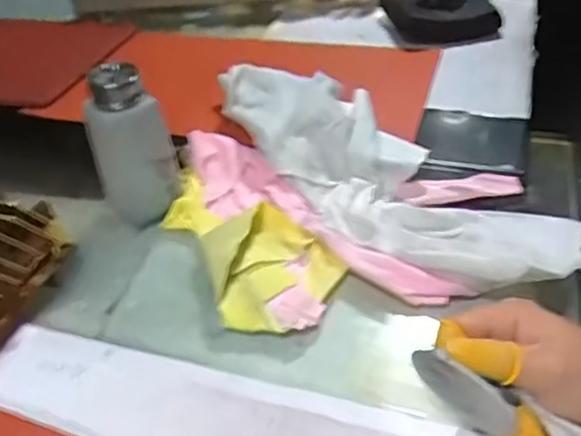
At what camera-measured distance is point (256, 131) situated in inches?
21.49

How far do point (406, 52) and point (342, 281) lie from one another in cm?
34.6

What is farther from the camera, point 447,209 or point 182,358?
point 447,209

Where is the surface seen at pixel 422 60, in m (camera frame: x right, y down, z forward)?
(0.148, -0.176, 0.689)

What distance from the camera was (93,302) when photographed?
18.24 inches

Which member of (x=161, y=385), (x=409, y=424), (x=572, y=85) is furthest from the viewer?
(x=572, y=85)

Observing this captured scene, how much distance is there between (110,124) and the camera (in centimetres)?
48.1

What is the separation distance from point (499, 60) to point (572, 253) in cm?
26.8

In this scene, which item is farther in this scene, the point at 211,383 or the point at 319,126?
the point at 319,126

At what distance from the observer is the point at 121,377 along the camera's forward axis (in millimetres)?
399

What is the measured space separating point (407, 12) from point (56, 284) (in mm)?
490

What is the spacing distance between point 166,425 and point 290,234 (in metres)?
0.174

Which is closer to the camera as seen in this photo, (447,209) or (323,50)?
(447,209)

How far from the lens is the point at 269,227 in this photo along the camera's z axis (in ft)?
1.586

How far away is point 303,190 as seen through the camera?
512mm

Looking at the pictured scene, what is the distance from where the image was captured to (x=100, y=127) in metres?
0.485

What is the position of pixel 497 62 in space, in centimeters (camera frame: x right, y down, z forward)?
(21.3, -16.0, 63.0)

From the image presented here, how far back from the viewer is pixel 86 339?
1.403 feet

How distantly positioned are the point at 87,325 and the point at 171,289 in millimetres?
65

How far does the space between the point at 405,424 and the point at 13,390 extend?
0.827ft

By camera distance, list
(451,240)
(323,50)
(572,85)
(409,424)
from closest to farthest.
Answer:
(409,424) → (451,240) → (323,50) → (572,85)

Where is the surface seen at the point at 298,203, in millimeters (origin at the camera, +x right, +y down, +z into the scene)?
(7, -12, 501)

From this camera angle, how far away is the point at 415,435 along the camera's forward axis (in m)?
0.349
